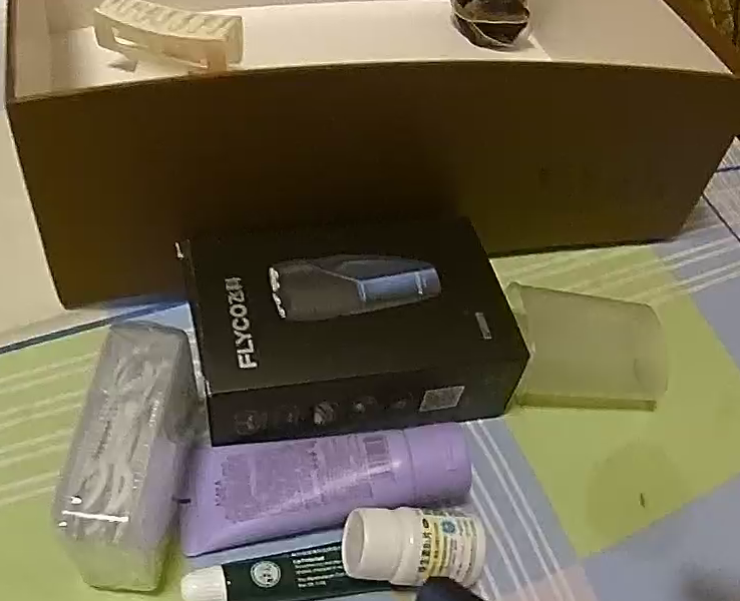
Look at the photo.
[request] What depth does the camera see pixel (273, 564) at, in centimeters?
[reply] 24.9 cm
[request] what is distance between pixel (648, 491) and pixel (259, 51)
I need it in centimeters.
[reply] 33.4 cm
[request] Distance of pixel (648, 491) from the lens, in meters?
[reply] 0.317 m
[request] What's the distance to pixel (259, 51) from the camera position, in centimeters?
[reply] 45.2 cm
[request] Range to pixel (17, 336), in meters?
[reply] 0.304 m
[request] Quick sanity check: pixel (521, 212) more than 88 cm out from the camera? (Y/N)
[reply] N
